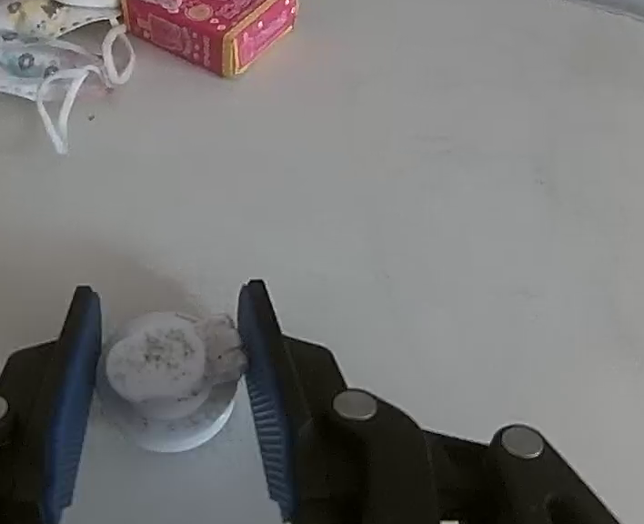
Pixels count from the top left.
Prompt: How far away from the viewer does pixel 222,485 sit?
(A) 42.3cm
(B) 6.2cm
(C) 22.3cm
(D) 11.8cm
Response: (D)

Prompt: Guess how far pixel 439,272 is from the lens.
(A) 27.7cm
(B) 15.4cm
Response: (B)

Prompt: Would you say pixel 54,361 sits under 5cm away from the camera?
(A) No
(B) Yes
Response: (A)

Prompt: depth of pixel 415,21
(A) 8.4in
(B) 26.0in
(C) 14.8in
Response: (A)

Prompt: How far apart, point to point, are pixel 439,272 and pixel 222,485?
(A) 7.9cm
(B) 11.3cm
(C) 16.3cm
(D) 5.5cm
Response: (A)

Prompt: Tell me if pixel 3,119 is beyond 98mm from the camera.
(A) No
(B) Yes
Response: (B)

